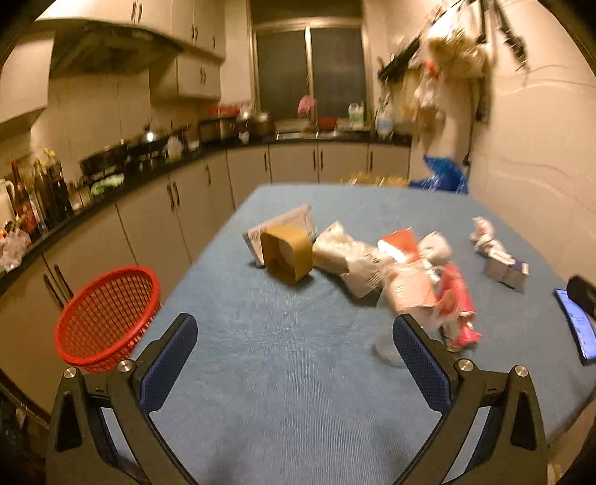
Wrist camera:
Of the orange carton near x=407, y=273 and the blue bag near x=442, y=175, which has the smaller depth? the orange carton
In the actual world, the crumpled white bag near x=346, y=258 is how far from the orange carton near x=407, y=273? 6.8 cm
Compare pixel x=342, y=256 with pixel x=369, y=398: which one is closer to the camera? pixel x=369, y=398
